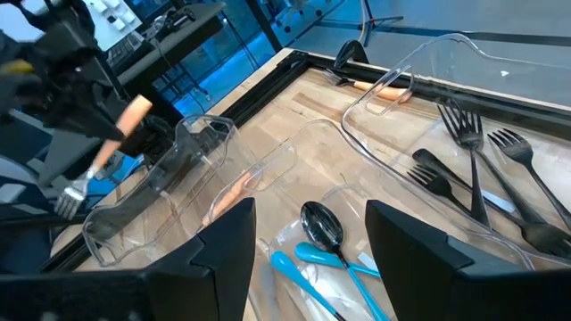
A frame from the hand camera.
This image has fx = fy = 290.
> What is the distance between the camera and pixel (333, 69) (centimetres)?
57.5 cm
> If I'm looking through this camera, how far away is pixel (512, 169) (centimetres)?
29.9 cm
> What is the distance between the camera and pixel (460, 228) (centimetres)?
28.6 cm
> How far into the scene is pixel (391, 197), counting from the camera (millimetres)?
346 mm
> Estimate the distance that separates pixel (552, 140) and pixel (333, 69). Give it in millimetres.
371 mm
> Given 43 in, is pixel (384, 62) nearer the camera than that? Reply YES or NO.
NO
